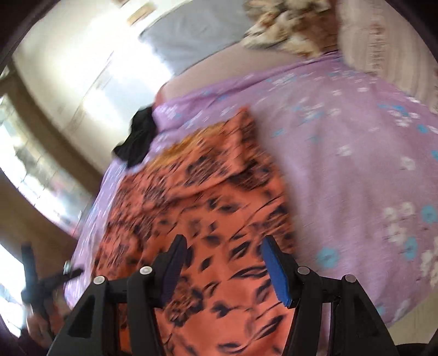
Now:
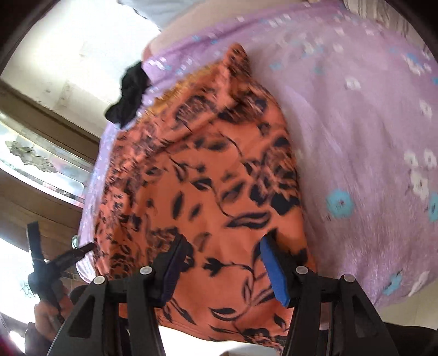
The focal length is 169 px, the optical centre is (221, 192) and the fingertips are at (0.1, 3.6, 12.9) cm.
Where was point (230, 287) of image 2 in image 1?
[235, 326]
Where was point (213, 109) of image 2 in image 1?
[222, 172]
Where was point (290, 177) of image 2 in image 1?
[287, 239]
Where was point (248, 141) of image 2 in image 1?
[253, 207]
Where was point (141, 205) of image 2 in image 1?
[151, 253]
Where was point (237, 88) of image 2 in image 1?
[244, 154]
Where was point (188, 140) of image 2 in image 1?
[198, 198]
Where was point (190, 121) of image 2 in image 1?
[200, 181]
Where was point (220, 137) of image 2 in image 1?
[228, 200]
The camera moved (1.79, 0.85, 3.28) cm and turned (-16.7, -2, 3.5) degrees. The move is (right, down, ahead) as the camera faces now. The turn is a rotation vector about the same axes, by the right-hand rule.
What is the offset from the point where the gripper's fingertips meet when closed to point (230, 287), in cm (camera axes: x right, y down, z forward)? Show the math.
Match in image 1: (235, 326)
Lens distortion: too large to triangulate
Depth by eye ≈ 12.7 cm
Right of the camera ≈ 0.8 cm
Down from the camera ≈ 8.1 cm
Offset = (right, down, depth) − fingertips = (0.8, 8.1, 12.7) − (0.1, 3.6, 12.9) = (0.7, 4.5, -0.2) cm
Between the fingers? no
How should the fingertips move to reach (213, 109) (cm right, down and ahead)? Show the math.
Match in image 1: (222, 172)
Lens distortion: too large to triangulate
Depth by eye ≈ 21.8 cm
Right of the camera ≈ -1.1 cm
Down from the camera ≈ -11.7 cm
Offset = (right, down, depth) − fingertips = (-1.1, -11.7, 21.8) − (0.1, 3.6, 12.9) = (-1.2, -15.3, 8.9) cm
Between the fingers? no
